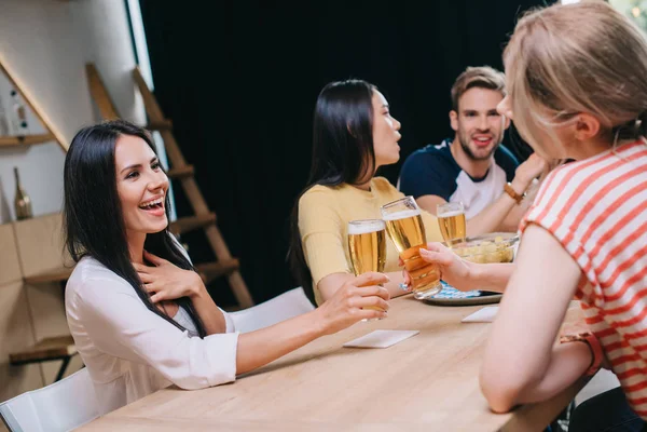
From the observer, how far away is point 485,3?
407 centimetres

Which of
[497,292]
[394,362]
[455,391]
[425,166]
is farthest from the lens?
[425,166]

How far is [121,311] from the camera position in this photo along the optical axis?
146 centimetres

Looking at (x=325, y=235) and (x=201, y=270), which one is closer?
(x=325, y=235)

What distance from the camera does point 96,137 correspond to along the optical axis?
5.64 feet

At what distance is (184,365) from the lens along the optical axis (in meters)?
1.40

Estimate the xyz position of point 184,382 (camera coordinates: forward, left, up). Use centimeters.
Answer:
(140, 25, -30)

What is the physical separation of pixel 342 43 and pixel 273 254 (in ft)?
4.82

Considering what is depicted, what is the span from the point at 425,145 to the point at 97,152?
113 inches

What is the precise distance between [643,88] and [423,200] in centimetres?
218

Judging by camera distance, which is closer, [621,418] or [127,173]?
[621,418]

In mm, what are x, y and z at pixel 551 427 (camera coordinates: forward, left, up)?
(2488, -741, -685)

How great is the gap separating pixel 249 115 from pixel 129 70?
37.4 inches

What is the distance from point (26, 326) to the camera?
411 cm

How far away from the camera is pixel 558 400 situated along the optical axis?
1129mm

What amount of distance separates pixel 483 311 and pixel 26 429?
3.07ft

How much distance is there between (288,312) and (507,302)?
1.11 metres

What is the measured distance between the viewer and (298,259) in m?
2.39

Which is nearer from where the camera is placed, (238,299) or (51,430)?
(51,430)

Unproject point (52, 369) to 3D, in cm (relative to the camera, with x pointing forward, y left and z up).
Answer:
(424, 150, -85)

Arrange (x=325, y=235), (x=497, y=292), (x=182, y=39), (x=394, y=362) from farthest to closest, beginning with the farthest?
(x=182, y=39) → (x=325, y=235) → (x=497, y=292) → (x=394, y=362)

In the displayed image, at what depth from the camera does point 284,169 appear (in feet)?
16.2

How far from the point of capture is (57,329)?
4.30 m
